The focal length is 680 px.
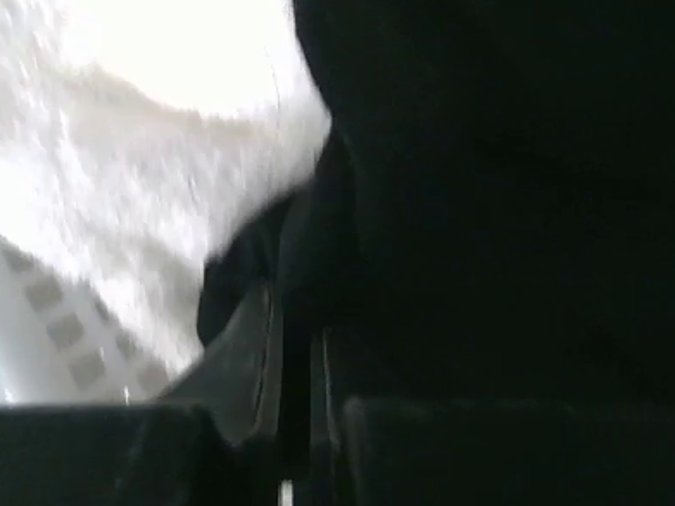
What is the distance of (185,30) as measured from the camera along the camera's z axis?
14.7 centimetres

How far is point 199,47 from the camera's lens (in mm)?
148

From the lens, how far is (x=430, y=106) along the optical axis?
0.448 feet

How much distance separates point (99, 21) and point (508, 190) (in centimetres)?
10.0

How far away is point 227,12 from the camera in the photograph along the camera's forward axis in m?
0.144

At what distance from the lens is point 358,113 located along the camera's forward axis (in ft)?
0.454

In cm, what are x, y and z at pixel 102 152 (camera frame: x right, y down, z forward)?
(-5.5, -2.3, 15.5)

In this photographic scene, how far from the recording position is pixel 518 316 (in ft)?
0.506

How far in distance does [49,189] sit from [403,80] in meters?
0.086

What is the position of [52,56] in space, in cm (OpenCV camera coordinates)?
(-6.6, -4.6, 15.1)

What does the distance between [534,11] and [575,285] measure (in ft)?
0.199

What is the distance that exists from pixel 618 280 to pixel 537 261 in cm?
1.8

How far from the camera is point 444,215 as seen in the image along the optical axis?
0.471 ft

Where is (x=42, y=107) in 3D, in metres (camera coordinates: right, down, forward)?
(-0.069, -0.034, 0.152)

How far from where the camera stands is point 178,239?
6.29 inches

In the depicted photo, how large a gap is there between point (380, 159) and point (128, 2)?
2.69 inches

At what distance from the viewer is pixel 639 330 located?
0.153 m

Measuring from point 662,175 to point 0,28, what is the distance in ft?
0.489
